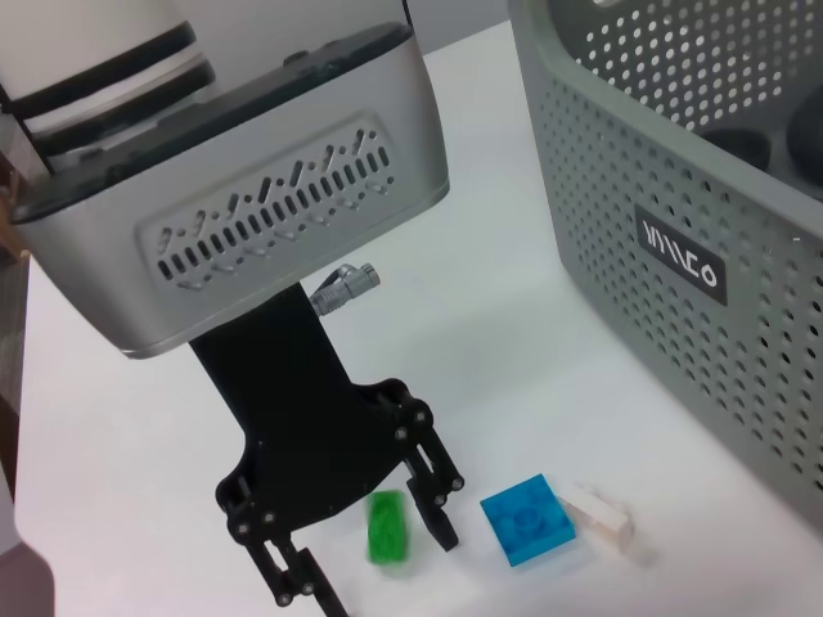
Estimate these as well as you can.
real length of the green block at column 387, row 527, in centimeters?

around 3.4 centimeters

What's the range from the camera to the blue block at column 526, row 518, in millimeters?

around 340 millimeters

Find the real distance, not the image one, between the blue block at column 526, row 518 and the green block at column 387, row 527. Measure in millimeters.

around 62 millimeters

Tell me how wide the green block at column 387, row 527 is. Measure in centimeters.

around 1.9 centimeters

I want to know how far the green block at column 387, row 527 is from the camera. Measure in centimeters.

around 35.1 centimeters

